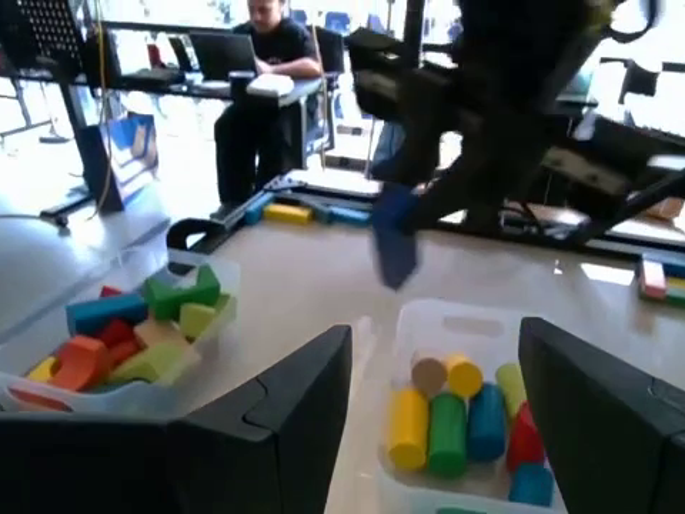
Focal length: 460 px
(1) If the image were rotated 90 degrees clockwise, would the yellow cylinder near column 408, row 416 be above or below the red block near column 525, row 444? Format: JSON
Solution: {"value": "above"}
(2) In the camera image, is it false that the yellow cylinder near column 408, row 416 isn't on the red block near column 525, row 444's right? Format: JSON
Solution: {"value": "no"}
